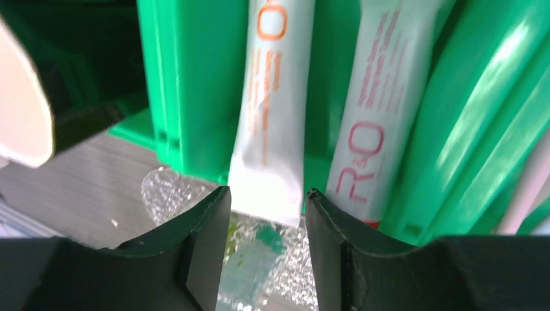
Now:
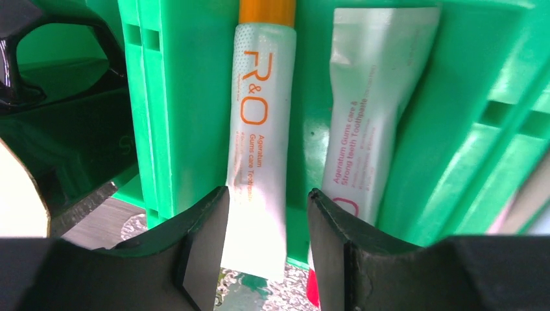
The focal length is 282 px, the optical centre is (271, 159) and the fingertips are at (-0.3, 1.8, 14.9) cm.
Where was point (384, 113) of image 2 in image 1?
[419, 23]
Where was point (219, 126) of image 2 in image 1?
[234, 39]
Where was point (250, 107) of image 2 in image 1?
[268, 19]
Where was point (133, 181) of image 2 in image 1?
[143, 113]
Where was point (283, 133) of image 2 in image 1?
[304, 48]
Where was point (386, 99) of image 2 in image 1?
[422, 5]
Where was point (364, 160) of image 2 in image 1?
[393, 78]
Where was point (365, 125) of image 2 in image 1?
[396, 39]
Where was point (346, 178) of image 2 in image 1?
[371, 99]
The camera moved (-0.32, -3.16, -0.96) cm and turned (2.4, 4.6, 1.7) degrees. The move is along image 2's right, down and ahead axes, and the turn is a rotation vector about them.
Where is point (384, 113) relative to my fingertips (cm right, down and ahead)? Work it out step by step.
Same point in image 1: (419, 23)
Lens distortion: small
Corrected for the turn = (419, 23) rotated by (-2.4, -4.6, -1.7) degrees = (385, 38)
Parallax in y = 38 − 113 = -75 px
Pixels from centre = 38 − 159 = -121 px
Depth = (focal length × move down − pixels from centre × move ahead) ÷ parallax = (282 × (-3.16) − (-121) × (-0.96)) ÷ (-75) = (-891.12 − 116.16) ÷ (-75) = -1007.28 ÷ (-75) = 13.4 cm
Right of the camera = (x − centre x) × depth ÷ focal length = (384 − 271) × 13.4 ÷ 282 = 5.4 cm
Down from the camera = (y − centre y) × depth ÷ focal length = (113 − 159) × 13.4 ÷ 282 = -2.2 cm
Offset = (right, down, depth) − fingertips = (5.4, -2.2, 13.4) − (-0.3, 1.8, 14.9) = (5.7, -4.0, -1.5) cm
Is that point where the fingertips would close? no
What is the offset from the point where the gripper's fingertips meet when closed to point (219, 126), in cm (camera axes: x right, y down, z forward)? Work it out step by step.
Same point in image 1: (234, 39)
Lens distortion: small
Corrected for the turn = (234, 39) rotated by (-2.4, -4.6, -1.7) degrees = (208, 53)
Parallax in y = 53 − 126 = -73 px
Pixels from centre = 53 − 159 = -106 px
Depth = (focal length × move down − pixels from centre × move ahead) ÷ parallax = (282 × (-3.16) − (-106) × (-0.96)) ÷ (-73) = (-891.12 − 101.76) ÷ (-73) = -992.88 ÷ (-73) = 13.6 cm
Right of the camera = (x − centre x) × depth ÷ focal length = (219 − 271) × 13.6 ÷ 282 = -2.5 cm
Down from the camera = (y − centre y) × depth ÷ focal length = (126 − 159) × 13.6 ÷ 282 = -1.6 cm
Offset = (right, down, depth) − fingertips = (-2.5, -1.6, 13.6) − (-0.3, 1.8, 14.9) = (-2.2, -3.4, -1.3) cm
Is that point where the fingertips would close? no
